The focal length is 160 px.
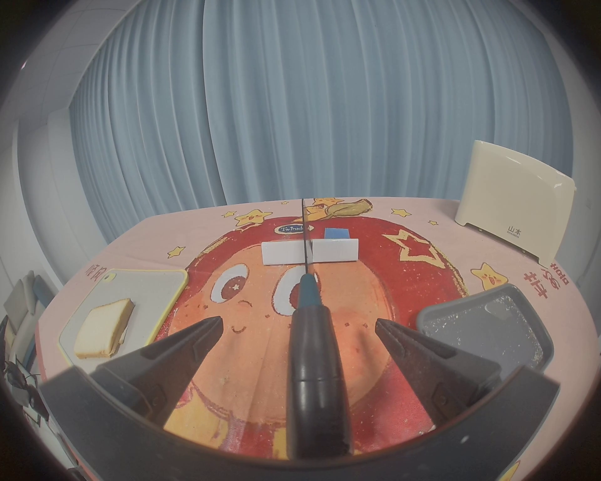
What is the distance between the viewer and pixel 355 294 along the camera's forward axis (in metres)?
0.149

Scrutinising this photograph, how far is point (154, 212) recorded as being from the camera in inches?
45.36

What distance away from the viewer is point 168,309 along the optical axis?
0.142 metres

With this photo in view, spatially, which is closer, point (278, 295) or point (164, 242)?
point (278, 295)

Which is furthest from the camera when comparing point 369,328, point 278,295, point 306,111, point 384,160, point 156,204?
point 156,204

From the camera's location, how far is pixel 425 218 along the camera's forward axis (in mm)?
264

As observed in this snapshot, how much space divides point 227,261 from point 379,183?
814 mm

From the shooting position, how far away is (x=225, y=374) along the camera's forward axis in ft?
0.308

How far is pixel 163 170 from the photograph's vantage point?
94.3 cm

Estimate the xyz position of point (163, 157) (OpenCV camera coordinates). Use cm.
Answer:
(-96.3, -58.4, 85.8)

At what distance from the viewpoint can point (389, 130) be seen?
62.5 cm

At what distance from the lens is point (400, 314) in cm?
12.2

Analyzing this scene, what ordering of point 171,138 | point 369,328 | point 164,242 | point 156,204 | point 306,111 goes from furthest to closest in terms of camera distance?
point 156,204
point 171,138
point 306,111
point 164,242
point 369,328

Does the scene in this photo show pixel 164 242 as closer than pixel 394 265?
No

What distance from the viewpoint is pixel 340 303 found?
0.142 metres

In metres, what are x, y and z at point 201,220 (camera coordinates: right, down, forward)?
(-0.245, -0.049, 0.364)

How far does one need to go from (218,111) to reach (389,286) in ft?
3.391

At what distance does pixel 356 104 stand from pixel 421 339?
0.870m

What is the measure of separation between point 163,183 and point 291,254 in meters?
1.408

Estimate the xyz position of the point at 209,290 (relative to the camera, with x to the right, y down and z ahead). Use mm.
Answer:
(-105, 58, 170)

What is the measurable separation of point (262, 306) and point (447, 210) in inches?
16.40

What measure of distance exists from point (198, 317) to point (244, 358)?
0.068m

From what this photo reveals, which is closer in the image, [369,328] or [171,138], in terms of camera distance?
[369,328]
